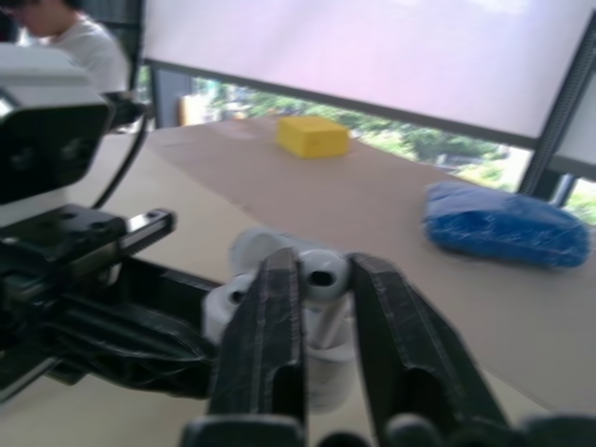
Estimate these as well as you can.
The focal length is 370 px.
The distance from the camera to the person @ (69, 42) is 41 in.
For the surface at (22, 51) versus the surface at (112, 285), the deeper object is the surface at (112, 285).
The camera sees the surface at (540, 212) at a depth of 15 in.
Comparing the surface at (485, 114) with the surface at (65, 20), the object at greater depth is the surface at (65, 20).
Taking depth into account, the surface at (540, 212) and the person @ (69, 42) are 49 in apart.
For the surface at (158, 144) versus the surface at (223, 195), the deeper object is the surface at (158, 144).
